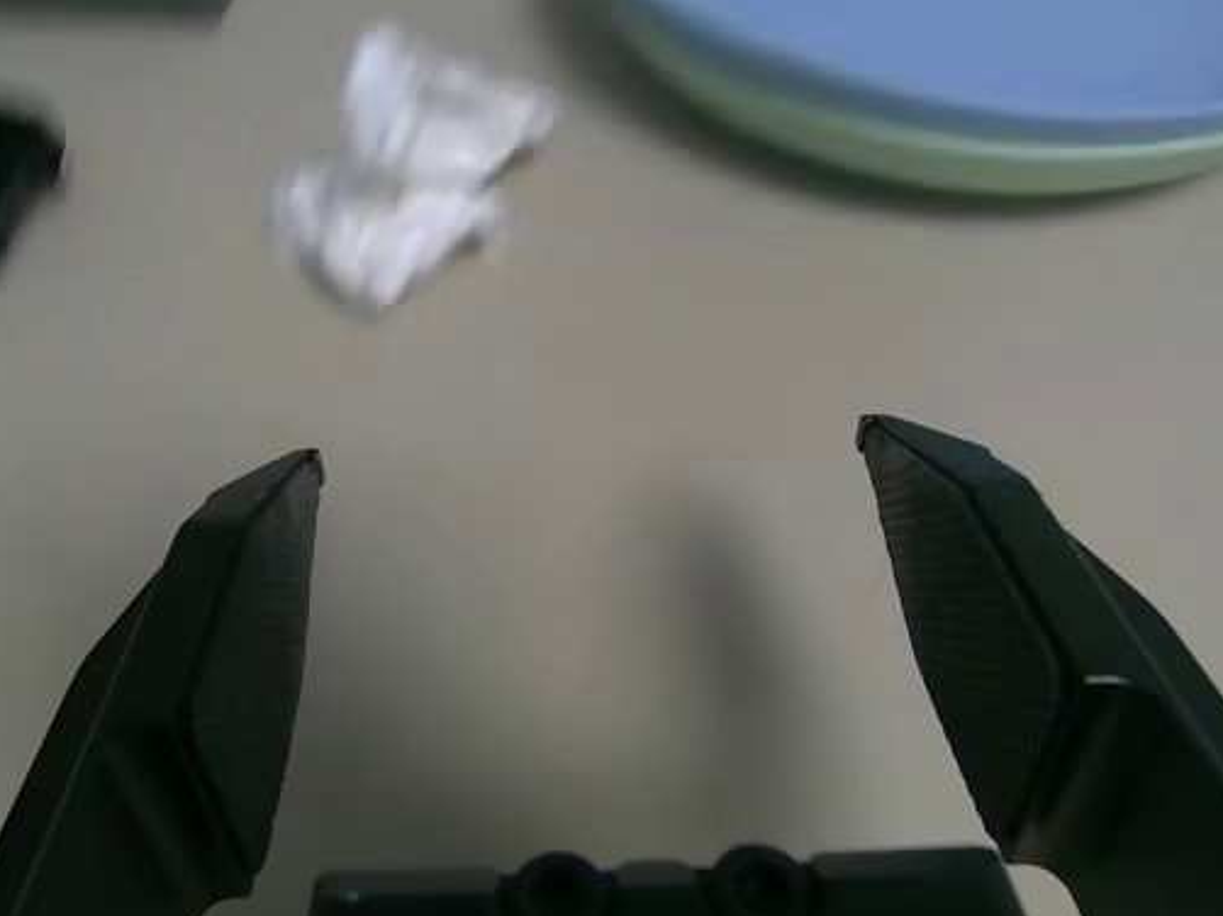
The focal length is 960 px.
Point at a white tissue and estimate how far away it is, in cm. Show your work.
Pixel: (378, 213)
Endpoints: (347, 140), (497, 225)
Size in the image = sqrt((497 - 347)^2 + (225 - 140)^2) = 172 px
Actual size ≈ 3.8 cm
Distance = focal length * actual size / size in the image = 960 * 3.8 / 172 = 21.2 cm
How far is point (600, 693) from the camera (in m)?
0.155
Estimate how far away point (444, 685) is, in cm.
15.8
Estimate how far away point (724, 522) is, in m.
0.172
